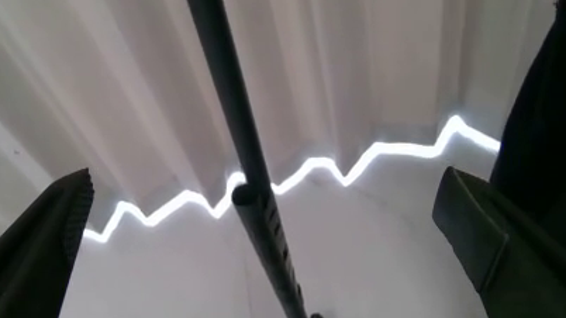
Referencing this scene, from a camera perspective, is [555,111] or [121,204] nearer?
[555,111]

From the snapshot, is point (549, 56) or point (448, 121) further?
point (448, 121)

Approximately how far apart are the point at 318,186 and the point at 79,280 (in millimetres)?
728

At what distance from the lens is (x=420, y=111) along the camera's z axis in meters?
1.260

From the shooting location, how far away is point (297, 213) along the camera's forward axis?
1266 millimetres

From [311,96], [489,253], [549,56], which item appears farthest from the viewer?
[311,96]

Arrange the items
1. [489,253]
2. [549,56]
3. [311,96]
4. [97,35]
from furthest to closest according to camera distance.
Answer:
[311,96], [97,35], [549,56], [489,253]

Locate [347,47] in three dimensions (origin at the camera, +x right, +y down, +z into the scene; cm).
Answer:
(13.8, -24.7, 106.6)

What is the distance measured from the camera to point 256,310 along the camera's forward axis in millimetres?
1110

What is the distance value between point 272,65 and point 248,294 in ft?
1.854

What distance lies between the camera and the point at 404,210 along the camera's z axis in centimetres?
123.3

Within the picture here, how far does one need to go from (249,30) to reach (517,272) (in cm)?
90.0

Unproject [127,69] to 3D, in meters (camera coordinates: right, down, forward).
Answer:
(-0.339, -0.194, 0.980)

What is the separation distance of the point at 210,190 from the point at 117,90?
39.1 cm

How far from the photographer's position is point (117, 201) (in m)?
1.287

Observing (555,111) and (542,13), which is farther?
(542,13)

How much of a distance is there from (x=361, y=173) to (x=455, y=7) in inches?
18.33

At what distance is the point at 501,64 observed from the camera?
1.264 meters

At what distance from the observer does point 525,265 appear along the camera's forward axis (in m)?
0.160

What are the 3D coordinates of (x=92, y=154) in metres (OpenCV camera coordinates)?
(-0.498, -0.014, 1.151)

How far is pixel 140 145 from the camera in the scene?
45.38 inches

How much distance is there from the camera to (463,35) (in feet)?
3.897

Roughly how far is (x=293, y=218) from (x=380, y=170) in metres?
0.279
